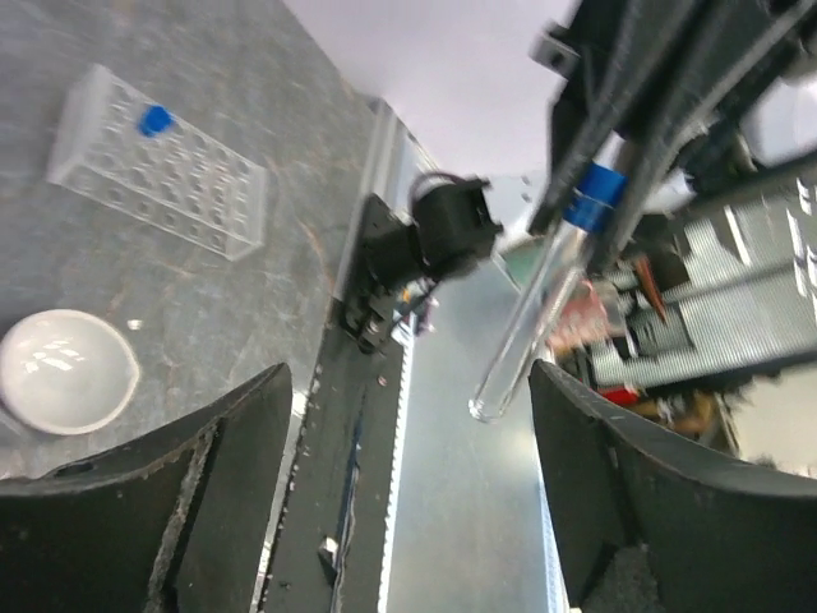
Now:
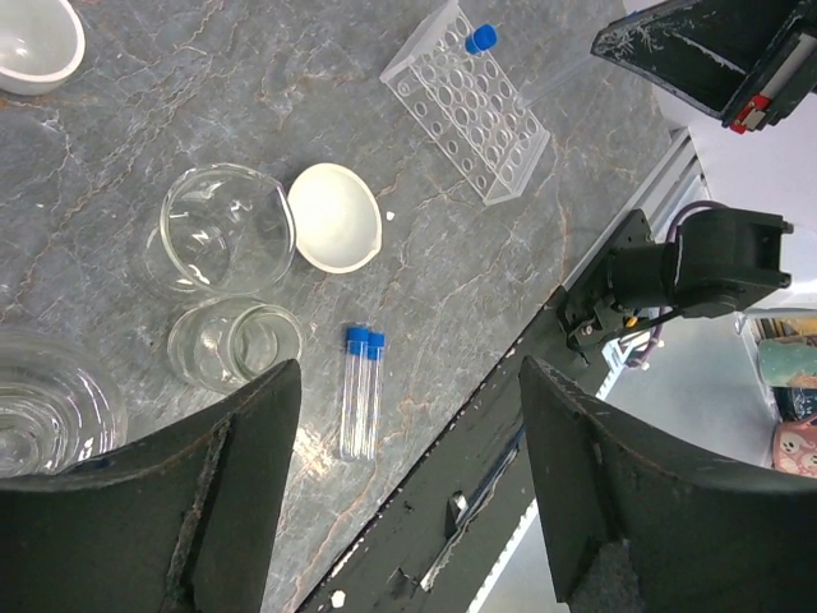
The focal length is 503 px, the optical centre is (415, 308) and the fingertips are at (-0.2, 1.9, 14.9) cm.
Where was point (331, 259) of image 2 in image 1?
[90, 416]
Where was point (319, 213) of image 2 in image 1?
[49, 376]
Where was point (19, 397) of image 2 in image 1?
out of view
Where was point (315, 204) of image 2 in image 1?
[39, 367]
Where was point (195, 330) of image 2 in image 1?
out of view
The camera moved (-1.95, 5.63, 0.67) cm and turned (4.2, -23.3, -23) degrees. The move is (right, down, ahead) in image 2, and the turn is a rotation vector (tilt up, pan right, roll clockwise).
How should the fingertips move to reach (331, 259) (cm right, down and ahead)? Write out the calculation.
Match in image 1: (90, 416)
Lens distortion: small
Corrected for the turn = (90, 416) rotated by (-4.2, 23.3, 23) degrees = (305, 355)
Parallax in y = 355 - 259 = 96 px
Pixels from centre = 355 - 308 = 47 px
Depth = (focal length × move down - pixels from centre × move ahead) / parallax = (503 × 5.63 - 47 × 0.67) / 96 = (2831.89 - 31.49) / 96 = 2800.4 / 96 = 29.2 cm
Right of the camera = (x - centre x) × depth / focal length = (331 - 415) × 29.2 / 503 = -4.9 cm
Down from the camera = (y - centre y) × depth / focal length = (259 - 308) × 29.2 / 503 = -2.8 cm
From the fingertips = (right, down, depth) - fingertips = (-4.9, -2.8, 29.2) - (-0.2, 1.9, 14.9) = (-4.7, -4.7, 14.3) cm
Between the fingers? no
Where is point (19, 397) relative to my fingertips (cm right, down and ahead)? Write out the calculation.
Match in image 1: out of view, so can't triangulate
Estimated depth ≈ 20.2 cm
Right of the camera ≈ -16.2 cm
Down from the camera ≈ 3.6 cm
From the fingertips = (right, down, depth) - fingertips = (-16.2, 3.6, 20.2) - (-0.2, 1.9, 14.9) = (-16.0, 1.7, 5.3) cm
Between the fingers? no
